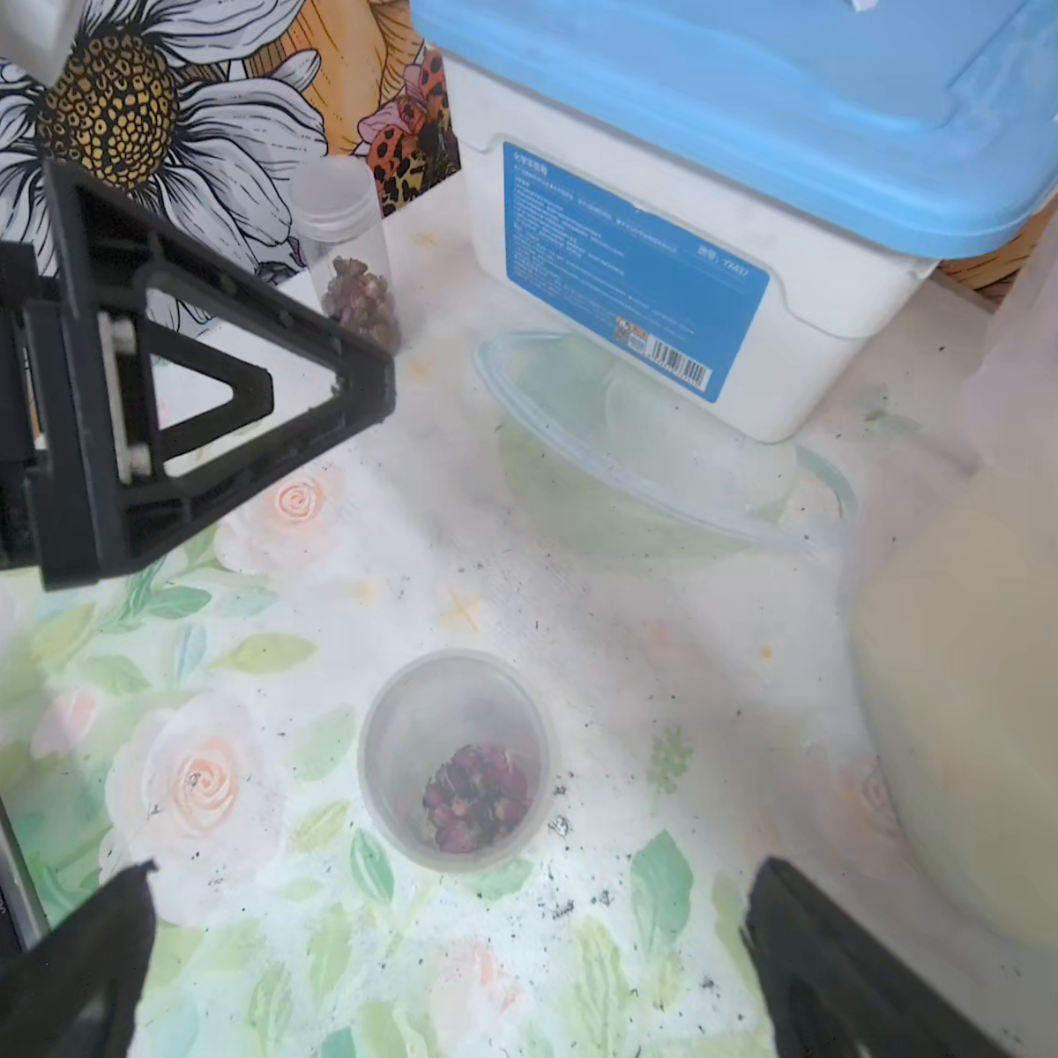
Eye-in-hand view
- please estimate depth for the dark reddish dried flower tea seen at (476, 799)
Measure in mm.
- Roughly 318 mm.
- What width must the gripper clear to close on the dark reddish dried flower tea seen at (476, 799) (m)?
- 0.054 m wide.
